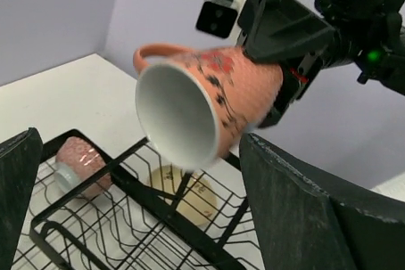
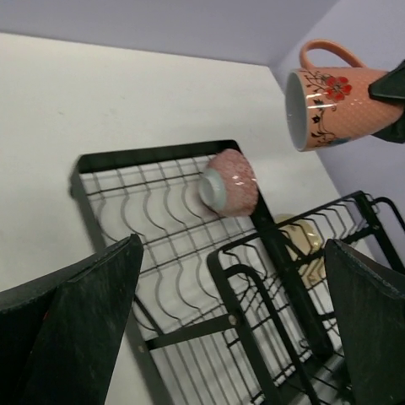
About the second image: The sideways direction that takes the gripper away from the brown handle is left.
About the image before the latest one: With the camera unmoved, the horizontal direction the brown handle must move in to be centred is right.
